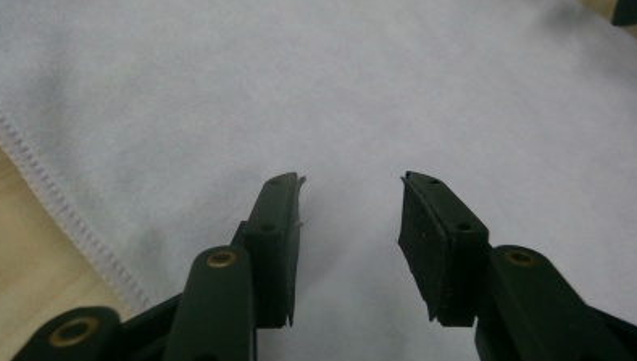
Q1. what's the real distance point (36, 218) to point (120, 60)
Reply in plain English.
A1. Around 74 millimetres, point to point.

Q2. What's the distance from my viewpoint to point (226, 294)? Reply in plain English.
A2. 60 millimetres from the camera.

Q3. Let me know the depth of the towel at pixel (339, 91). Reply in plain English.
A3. It's about 170 millimetres away.

